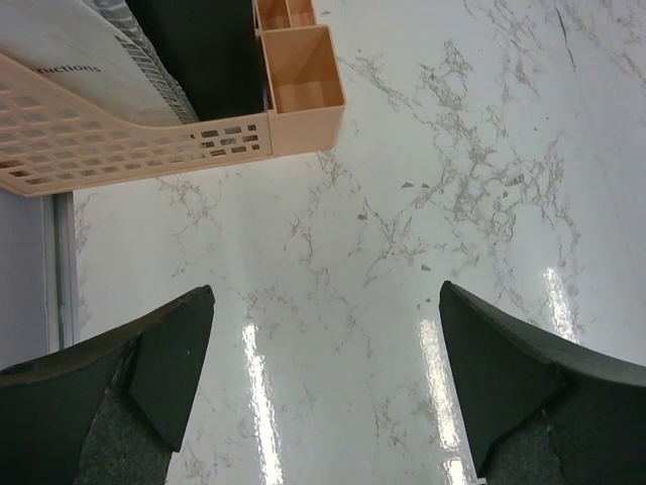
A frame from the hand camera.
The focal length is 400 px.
Query: What's the depth to the peach desk organiser at pixel (x=141, y=141)? No need to be exact. Write numbers in words.
Result: thirteen inches
Query: Based on this photo, what's the distance between the peach desk organiser at pixel (x=141, y=141) and point (x=162, y=392)? No need to be exact. Write numbers in words.
Result: eleven inches
Query: I'm trying to figure out if point (x=59, y=83) or point (x=428, y=188) is closer to the camera. Which?
Result: point (x=59, y=83)
Query: What's the camera depth reading for point (x=620, y=41)? No need to be exact. Write numbers in words.
Result: nineteen inches
Query: Compared with point (x=162, y=392), is point (x=435, y=291) closer to the camera?
Result: no
Query: Range to point (x=337, y=446)? No need to be exact. Write numbers in words.
Result: fifteen inches
Query: Work out how far point (x=414, y=367) is from the camera's viewpoint. No need to be exact. Write numbers in words.
Result: sixteen inches
Query: dist point (x=337, y=446) to point (x=59, y=83)? No need to be exact. Write numbers in words.
Result: fifteen inches
